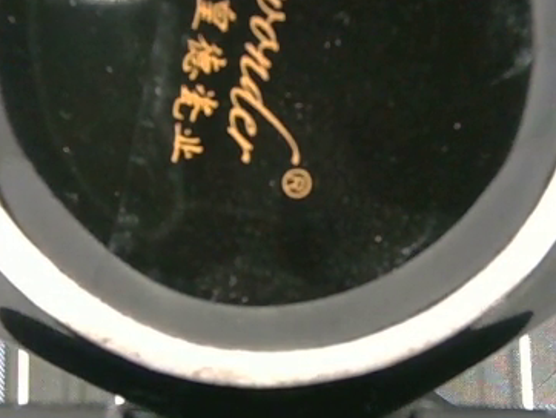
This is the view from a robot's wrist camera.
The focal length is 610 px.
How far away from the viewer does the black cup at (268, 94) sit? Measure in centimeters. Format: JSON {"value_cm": 7.7}
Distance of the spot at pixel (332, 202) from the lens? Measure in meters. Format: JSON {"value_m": 0.077}
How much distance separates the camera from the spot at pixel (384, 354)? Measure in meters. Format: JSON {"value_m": 0.070}
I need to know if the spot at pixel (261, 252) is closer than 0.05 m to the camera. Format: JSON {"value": false}
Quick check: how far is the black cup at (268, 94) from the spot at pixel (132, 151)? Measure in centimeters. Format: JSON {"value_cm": 1.8}
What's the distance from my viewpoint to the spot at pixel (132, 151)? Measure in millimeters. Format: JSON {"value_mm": 76}
